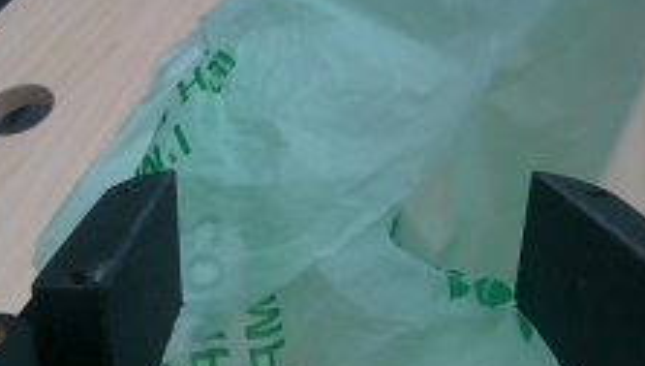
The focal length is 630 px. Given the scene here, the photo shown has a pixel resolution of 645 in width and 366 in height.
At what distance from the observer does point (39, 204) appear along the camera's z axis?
1.160ft

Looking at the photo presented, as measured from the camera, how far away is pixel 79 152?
1.246ft

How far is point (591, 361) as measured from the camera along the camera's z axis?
0.278 ft

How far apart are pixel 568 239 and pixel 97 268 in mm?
64

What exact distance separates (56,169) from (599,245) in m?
0.348

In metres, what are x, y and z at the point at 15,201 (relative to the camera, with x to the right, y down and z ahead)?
(-0.177, 0.011, 0.355)

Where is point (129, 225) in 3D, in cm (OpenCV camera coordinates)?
(-2.6, 0.6, 8.4)

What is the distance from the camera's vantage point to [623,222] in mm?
84

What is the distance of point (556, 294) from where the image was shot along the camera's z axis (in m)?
0.094

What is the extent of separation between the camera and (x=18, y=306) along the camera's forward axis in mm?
311

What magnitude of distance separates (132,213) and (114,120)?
33.0 centimetres

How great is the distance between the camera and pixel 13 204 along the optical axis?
0.354m

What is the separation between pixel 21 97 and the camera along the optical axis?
1.367 ft

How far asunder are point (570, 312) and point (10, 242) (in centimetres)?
32.1

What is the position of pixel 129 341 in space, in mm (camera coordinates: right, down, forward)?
(-24, 20, 78)

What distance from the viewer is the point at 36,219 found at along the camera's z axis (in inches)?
13.63
